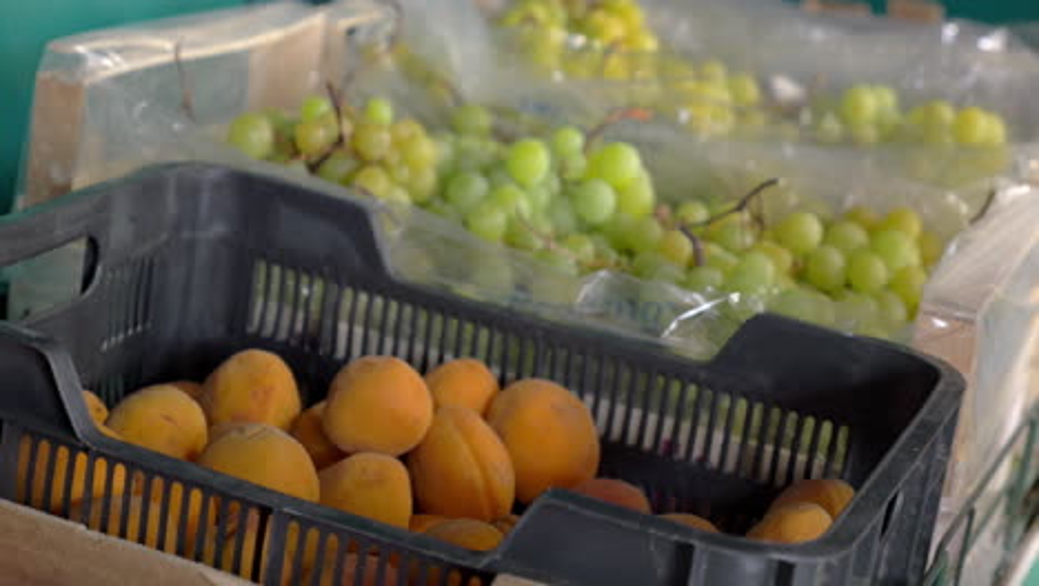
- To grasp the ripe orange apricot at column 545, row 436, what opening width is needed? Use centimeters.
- 4.7 cm
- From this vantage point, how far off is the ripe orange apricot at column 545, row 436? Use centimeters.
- 88.0 cm
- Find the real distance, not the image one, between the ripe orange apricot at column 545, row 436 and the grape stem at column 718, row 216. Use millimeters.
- 254 mm
